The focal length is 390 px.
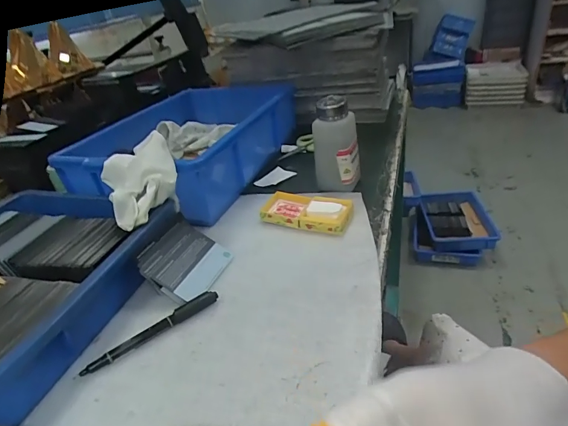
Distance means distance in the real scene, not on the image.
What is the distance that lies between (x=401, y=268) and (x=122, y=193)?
1.299 meters

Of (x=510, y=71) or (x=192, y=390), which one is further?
(x=510, y=71)

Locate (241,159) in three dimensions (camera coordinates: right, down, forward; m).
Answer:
(-0.063, -0.079, 0.578)

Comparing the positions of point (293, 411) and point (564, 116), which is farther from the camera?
point (564, 116)

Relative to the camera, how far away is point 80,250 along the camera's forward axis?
0.394 m

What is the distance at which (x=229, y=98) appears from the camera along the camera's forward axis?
74.2 centimetres

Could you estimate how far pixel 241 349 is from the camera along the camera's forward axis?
0.337 metres

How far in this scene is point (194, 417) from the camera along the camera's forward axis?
0.956ft

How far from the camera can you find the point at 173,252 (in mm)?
416

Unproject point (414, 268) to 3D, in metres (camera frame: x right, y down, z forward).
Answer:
(0.502, 0.215, 1.499)

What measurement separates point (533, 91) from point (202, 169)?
251.7cm

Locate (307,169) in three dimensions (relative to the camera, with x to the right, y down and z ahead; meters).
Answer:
(0.039, -0.073, 0.645)

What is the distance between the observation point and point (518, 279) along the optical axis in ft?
4.472

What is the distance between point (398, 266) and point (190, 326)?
1.342 metres

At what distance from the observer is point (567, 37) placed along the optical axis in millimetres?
2053

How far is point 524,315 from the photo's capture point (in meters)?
1.203

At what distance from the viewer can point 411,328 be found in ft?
4.025

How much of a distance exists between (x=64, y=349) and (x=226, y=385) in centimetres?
13.8

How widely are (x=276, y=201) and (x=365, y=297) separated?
20.1 cm

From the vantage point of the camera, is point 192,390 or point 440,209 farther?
point 440,209

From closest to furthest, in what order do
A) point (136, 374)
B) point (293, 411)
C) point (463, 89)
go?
point (293, 411), point (136, 374), point (463, 89)

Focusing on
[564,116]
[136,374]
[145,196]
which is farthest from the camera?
[564,116]

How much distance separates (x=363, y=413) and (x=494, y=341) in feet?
3.805
